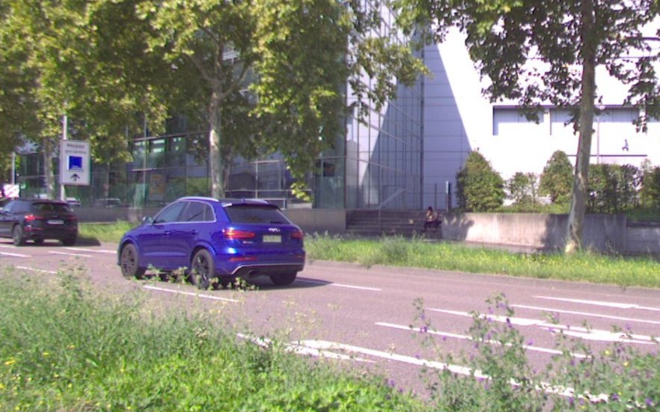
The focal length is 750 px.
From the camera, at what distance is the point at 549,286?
46.3 ft

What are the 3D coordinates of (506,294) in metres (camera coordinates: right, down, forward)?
(3.11, 1.54, 12.95)

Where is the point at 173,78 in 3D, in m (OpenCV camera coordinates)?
(-5.24, -4.30, 27.07)

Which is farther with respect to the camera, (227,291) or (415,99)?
(415,99)

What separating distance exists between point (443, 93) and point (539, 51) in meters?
37.5

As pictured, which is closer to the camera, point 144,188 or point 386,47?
point 386,47

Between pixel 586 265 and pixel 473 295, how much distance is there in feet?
9.58

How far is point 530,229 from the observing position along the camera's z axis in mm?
27363

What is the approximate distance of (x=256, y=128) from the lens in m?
31.2

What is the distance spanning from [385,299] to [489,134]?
47.3m

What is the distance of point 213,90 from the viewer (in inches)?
1323

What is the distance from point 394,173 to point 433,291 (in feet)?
114

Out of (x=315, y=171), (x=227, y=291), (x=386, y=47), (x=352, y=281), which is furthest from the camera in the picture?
(x=386, y=47)

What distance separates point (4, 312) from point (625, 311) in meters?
7.80

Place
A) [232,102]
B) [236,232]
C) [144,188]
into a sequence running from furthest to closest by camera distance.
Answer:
[144,188]
[232,102]
[236,232]

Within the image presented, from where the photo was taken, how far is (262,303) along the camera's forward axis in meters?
11.5

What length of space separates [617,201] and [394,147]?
77.0 feet

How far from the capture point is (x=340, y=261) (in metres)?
12.7

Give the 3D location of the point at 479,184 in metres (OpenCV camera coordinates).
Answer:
(6.02, -0.84, 29.64)

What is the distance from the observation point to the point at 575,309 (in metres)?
10.9

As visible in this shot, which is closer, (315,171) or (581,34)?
(581,34)

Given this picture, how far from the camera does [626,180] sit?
25489mm

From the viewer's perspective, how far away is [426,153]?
58.7 meters
